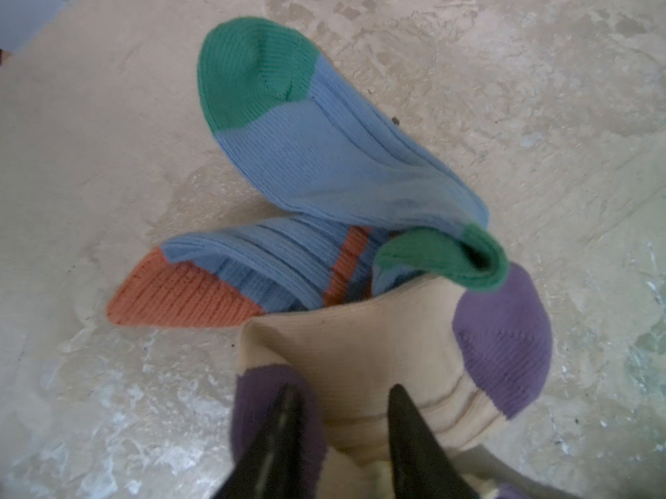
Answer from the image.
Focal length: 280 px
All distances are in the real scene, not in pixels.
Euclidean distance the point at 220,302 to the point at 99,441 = 0.073 meters.
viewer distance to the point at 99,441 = 0.115 meters.
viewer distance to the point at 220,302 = 0.106 meters.
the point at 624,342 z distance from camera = 0.132 meters.
